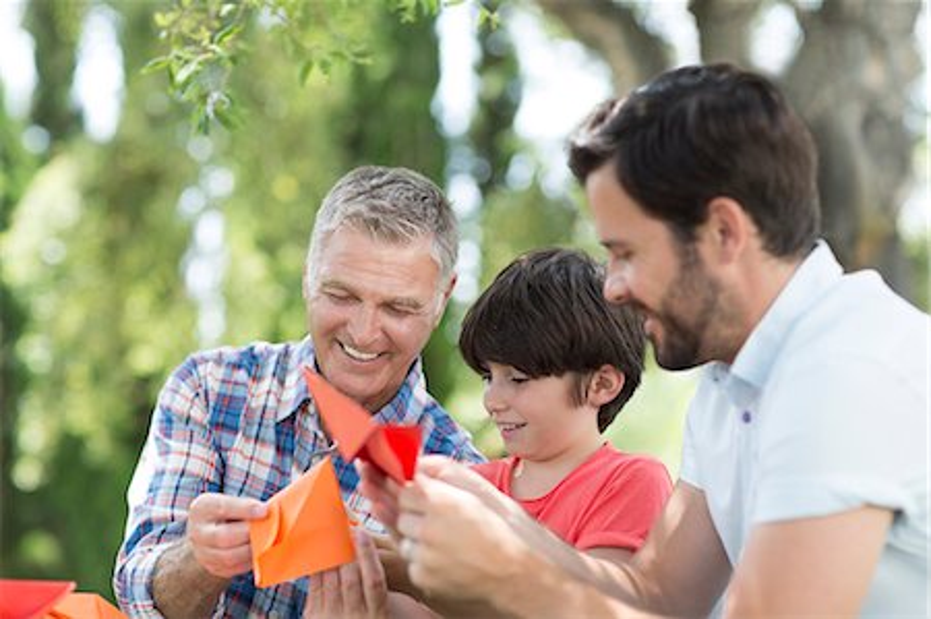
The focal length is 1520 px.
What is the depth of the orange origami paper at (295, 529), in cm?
253.7
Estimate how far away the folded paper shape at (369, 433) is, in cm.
224.2
